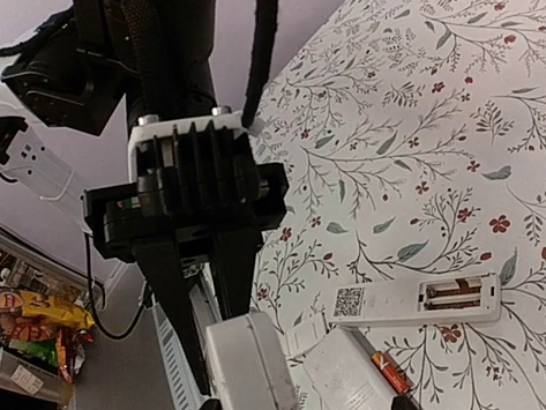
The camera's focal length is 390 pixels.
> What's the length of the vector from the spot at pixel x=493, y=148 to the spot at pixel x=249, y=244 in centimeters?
Around 26.1 centimeters
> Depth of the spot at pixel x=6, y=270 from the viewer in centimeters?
Around 100.0 centimeters
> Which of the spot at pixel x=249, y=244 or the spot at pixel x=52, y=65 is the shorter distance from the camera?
The spot at pixel x=249, y=244
